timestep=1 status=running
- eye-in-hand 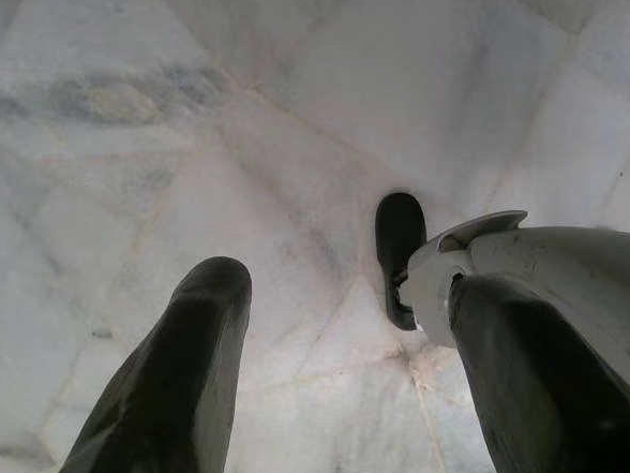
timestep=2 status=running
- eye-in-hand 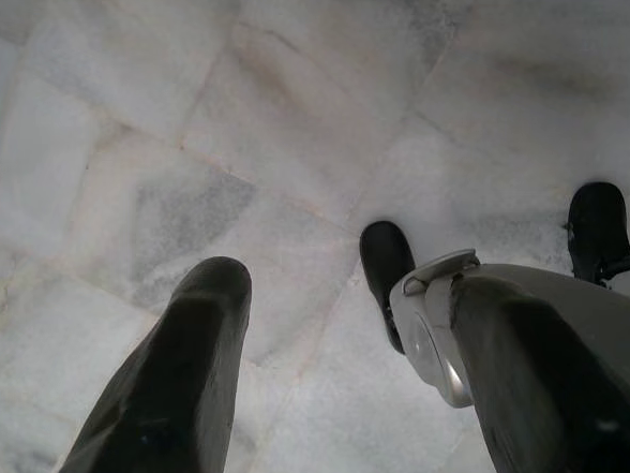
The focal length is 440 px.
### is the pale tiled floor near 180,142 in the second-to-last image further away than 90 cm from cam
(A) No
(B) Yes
A

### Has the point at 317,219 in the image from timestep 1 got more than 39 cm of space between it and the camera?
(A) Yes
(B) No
A

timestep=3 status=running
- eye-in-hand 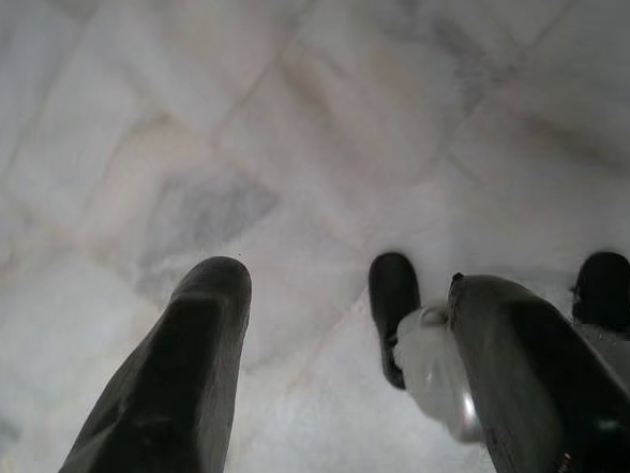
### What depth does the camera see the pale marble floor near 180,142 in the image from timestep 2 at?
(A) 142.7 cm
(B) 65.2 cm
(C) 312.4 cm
B

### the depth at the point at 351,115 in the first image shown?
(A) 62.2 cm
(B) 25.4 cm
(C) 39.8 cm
A

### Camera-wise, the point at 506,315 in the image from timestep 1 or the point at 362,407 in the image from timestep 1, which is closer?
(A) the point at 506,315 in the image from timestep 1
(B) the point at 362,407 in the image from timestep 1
A

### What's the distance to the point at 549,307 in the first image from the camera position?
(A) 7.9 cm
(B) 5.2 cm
A

